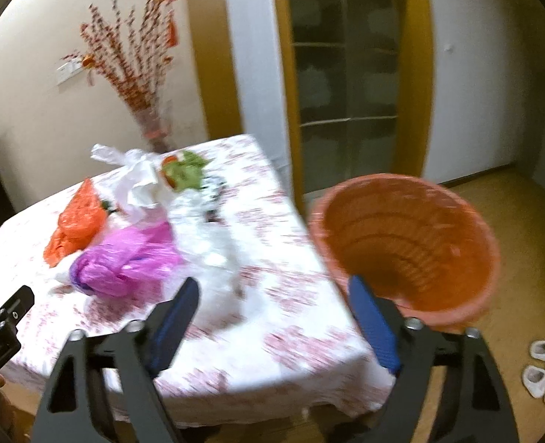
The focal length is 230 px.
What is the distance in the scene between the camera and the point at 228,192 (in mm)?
354

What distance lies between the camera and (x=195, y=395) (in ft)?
0.427

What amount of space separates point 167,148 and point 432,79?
4.983 ft

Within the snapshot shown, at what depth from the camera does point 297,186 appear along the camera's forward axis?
3.950 feet

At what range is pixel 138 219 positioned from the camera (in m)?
0.234

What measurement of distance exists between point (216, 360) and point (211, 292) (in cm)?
5.6

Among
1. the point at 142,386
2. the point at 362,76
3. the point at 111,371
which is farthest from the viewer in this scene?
the point at 362,76

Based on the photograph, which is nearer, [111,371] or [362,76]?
[111,371]

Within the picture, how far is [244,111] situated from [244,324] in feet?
3.077

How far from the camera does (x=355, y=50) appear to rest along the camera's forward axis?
106.3cm

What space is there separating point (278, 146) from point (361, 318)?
3.431ft

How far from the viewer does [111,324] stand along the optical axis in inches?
6.83

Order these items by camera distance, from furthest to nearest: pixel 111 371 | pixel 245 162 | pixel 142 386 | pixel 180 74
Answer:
pixel 180 74 > pixel 245 162 > pixel 111 371 > pixel 142 386

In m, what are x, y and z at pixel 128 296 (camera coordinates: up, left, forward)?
(-0.082, 0.156, 0.202)

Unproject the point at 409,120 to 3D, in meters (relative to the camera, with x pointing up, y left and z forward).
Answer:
(0.706, -0.958, 1.288)

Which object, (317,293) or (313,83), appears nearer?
(317,293)

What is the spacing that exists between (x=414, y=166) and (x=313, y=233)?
1541mm

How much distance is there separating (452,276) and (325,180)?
1.366 meters

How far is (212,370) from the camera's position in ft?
0.474

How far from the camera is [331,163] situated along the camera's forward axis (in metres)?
1.528

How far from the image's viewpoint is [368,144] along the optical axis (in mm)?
1496

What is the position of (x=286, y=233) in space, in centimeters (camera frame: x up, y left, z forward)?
(-1.4, -1.6, 26.3)

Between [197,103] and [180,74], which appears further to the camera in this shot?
[197,103]
